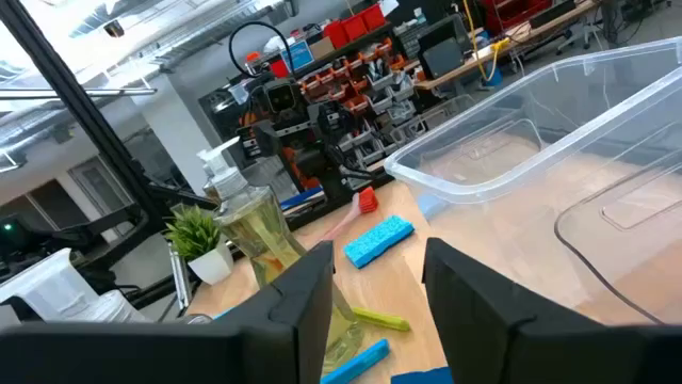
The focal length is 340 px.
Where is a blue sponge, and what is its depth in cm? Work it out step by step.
Position in the image: (366, 249)
Opposite edges: (349, 259), (405, 220)
Apparent size = √((405 - 349)² + (259 - 220)²) = 68 px
Physical size ≈ 10.5 cm
Distance from the camera = focal length × physical size / apparent size = 340 × 10.5 / 68 = 52.5 cm
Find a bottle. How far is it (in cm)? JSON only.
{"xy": [249, 219], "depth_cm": 31.1}
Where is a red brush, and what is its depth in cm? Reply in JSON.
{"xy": [366, 203], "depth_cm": 66.2}
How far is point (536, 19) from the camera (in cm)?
227.3
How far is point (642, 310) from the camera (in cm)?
25.6
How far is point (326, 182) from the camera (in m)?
0.759
